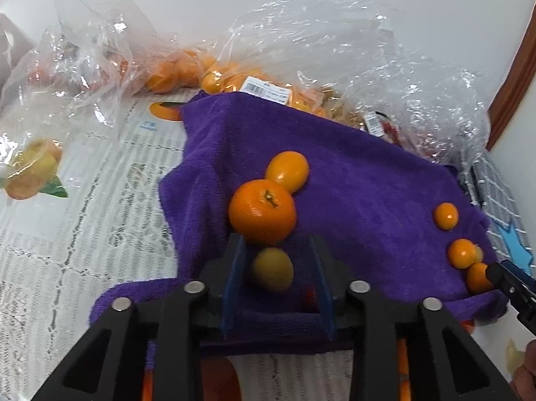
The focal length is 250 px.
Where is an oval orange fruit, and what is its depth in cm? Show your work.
Pixel: (287, 171)
Edge pixels: (272, 159), (306, 180)
Span in the image = sqrt((306 - 272)**2 + (180 - 159)**2) = 40 px
Real span ~ 3.2 cm
Distance = focal length * real span / span in the image = 250 * 3.2 / 40 = 20.0 cm
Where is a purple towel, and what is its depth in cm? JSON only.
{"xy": [360, 172], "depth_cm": 27.0}
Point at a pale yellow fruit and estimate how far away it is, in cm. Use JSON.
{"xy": [272, 269], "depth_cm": 12.9}
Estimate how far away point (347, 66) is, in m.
0.33
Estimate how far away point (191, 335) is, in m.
0.06
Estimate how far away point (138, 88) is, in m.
0.20
